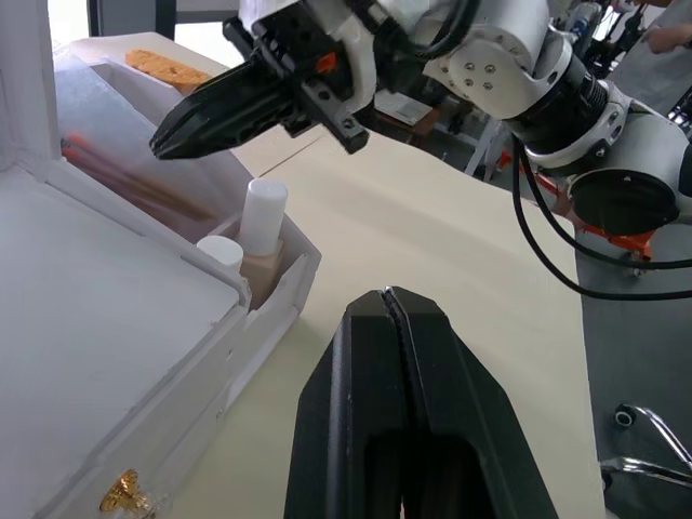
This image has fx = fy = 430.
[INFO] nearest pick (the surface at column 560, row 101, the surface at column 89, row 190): The surface at column 89, row 190.
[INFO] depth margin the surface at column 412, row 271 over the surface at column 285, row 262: 12.6 cm.
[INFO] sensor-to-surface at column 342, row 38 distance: 20.8 cm.
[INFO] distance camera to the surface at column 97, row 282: 16.4 cm.
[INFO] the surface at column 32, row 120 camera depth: 18.1 cm.
